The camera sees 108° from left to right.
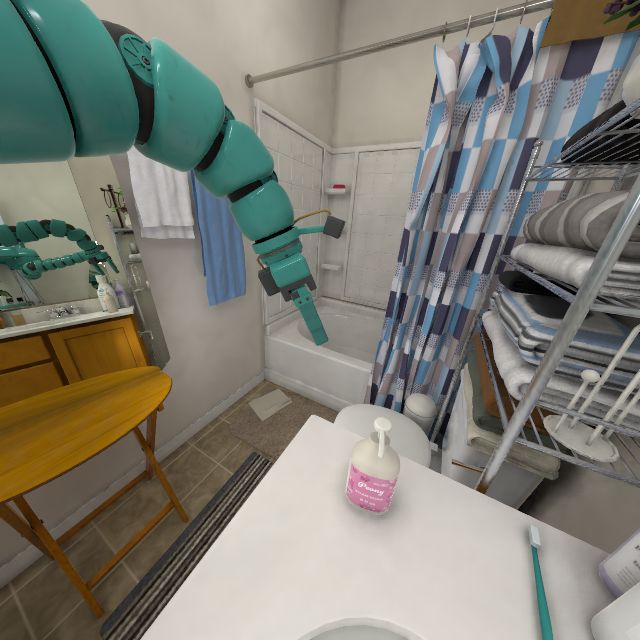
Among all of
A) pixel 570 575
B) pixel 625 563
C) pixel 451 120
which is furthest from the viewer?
pixel 451 120

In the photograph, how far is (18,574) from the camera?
864mm

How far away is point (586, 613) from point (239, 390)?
5.706ft

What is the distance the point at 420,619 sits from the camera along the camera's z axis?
0.265 metres

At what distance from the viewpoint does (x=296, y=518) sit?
34.8 centimetres

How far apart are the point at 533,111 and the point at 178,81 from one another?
1147 millimetres

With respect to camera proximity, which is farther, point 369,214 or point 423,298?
point 369,214

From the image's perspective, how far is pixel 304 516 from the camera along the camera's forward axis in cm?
35.0

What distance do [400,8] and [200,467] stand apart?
3.217m

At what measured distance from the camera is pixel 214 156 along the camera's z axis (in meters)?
0.235

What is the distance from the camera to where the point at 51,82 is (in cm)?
13.3

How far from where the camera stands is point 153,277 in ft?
3.412

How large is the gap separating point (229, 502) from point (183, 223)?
4.359ft

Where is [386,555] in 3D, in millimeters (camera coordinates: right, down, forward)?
(91, 324, 315)

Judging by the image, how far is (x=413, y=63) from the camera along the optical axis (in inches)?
64.35

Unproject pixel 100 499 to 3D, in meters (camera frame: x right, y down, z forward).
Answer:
(-1.011, 0.827, 1.054)

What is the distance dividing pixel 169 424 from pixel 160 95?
60.31 inches

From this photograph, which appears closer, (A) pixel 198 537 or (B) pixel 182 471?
(A) pixel 198 537

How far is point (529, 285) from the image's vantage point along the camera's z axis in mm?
609

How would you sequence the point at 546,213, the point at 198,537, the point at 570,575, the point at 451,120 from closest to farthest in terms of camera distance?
the point at 570,575 < the point at 546,213 < the point at 451,120 < the point at 198,537

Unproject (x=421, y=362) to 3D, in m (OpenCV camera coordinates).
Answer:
(0.539, 0.226, 1.215)

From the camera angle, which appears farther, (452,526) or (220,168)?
(452,526)

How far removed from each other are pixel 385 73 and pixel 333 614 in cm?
268.2
